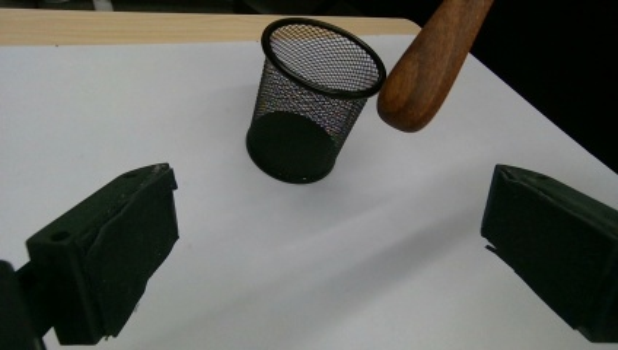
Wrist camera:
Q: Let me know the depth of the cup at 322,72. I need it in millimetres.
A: Maybe 262 millimetres.
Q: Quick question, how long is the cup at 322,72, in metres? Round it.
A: Somewhere around 0.13 metres.
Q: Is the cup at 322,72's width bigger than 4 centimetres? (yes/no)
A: yes
